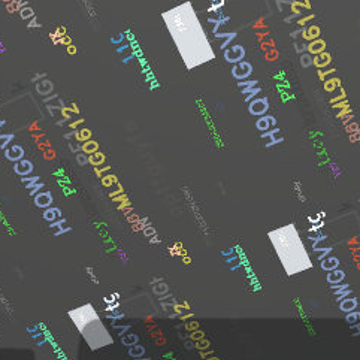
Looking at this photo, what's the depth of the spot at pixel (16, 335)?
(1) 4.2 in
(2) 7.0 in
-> (2)
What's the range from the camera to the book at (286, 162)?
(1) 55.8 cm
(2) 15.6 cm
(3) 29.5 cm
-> (2)
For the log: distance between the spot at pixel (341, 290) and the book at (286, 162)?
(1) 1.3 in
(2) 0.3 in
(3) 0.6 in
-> (1)
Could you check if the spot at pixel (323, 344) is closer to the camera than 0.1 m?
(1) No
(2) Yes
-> (1)
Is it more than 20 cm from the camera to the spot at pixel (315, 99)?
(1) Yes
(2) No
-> (2)
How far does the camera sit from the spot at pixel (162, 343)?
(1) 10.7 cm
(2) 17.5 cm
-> (2)
